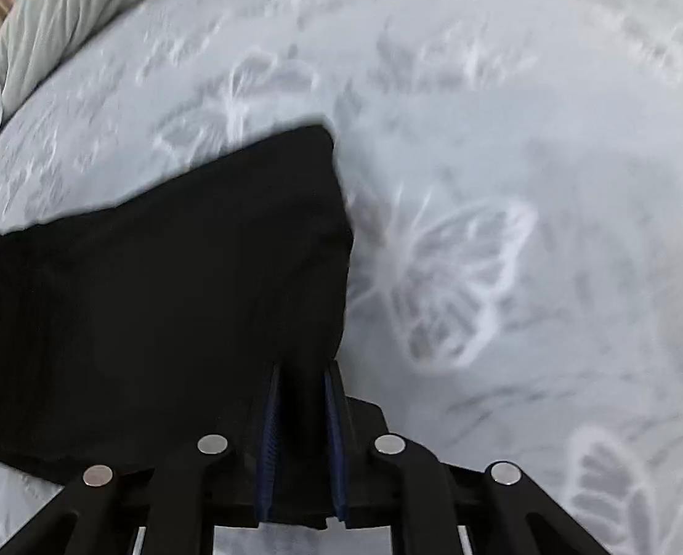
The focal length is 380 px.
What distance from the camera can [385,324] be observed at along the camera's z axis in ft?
0.467

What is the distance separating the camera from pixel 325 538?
115mm

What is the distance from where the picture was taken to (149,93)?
301 mm

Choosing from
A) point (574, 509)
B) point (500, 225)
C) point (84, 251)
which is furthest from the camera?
point (84, 251)

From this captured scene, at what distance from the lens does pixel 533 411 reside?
0.365 feet

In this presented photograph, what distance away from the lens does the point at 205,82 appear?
0.267 metres

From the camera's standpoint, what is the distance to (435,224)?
151 millimetres

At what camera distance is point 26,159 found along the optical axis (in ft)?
1.357

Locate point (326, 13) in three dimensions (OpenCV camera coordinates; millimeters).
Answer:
(-6, -213, 254)

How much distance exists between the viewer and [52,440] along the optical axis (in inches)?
6.45

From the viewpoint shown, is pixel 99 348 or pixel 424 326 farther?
pixel 99 348

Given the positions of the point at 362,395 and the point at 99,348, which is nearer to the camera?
the point at 362,395

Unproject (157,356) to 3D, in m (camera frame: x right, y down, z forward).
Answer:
(-0.088, 0.039, 0.166)

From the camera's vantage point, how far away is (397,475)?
7.1 cm

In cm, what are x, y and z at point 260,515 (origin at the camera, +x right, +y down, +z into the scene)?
(-1.5, 4.7, 6.3)

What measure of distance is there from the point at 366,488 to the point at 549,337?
0.285ft

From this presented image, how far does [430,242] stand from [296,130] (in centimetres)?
9.7

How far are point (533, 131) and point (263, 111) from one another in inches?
6.25

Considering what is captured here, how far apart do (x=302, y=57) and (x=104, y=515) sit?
271 mm

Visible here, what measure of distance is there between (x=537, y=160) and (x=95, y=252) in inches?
10.10

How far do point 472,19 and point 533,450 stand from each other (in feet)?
0.799

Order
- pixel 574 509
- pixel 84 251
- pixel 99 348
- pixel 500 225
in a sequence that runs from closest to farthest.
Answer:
pixel 574 509, pixel 500 225, pixel 99 348, pixel 84 251

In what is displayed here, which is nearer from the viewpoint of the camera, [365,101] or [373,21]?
[365,101]
